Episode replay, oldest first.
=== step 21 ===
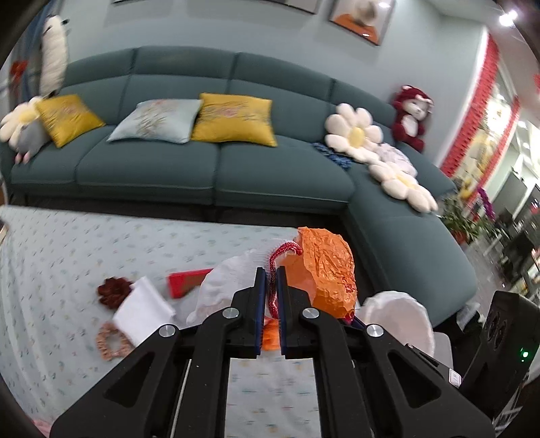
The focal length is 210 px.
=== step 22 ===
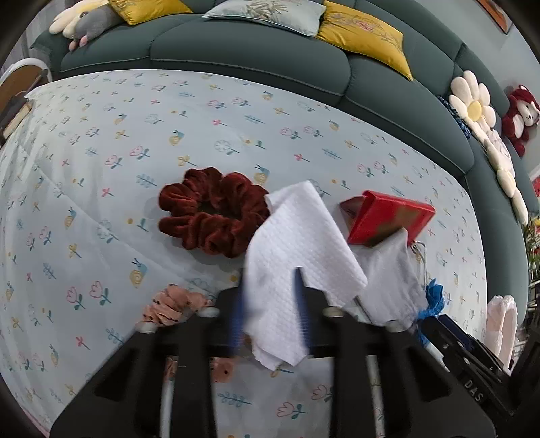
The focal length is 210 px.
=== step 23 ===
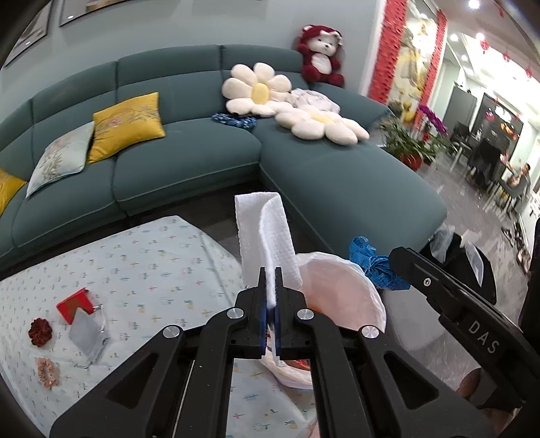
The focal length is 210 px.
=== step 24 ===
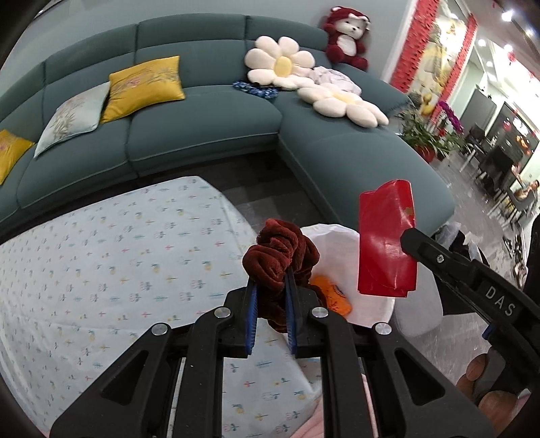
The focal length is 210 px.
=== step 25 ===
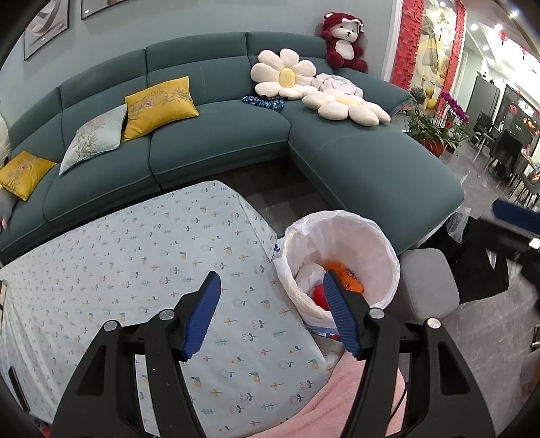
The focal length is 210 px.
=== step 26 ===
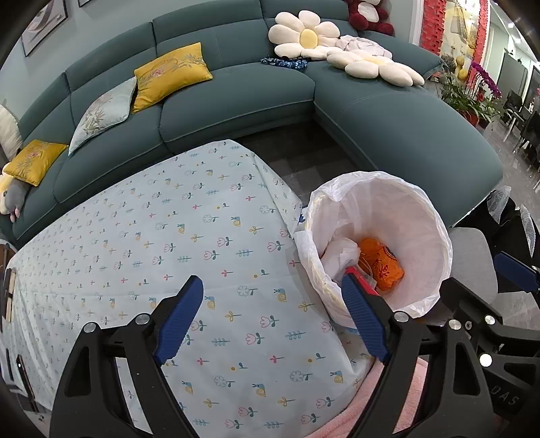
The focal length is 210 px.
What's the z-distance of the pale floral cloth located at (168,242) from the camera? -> 318 mm
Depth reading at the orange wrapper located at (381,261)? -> 398 mm
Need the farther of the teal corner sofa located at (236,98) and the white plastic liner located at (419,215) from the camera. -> The teal corner sofa
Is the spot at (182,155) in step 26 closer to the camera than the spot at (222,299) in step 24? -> No
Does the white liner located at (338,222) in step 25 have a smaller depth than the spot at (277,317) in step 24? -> No
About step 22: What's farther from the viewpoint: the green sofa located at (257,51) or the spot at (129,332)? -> The green sofa located at (257,51)
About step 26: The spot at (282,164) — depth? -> 1027 mm
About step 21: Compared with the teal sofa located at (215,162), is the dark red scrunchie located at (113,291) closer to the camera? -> Yes
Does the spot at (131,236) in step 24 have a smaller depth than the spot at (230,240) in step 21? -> Yes
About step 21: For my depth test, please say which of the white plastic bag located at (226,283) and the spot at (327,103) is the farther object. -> The spot at (327,103)
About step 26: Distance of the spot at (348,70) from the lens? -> 692 mm
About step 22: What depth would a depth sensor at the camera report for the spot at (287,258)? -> 136 mm
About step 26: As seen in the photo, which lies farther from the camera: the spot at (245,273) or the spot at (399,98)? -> The spot at (399,98)
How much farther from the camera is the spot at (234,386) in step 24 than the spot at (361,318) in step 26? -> 145 mm
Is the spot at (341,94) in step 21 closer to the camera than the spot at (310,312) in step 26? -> No
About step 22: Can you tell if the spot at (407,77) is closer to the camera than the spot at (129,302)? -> No
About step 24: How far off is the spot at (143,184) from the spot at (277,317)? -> 1024 mm
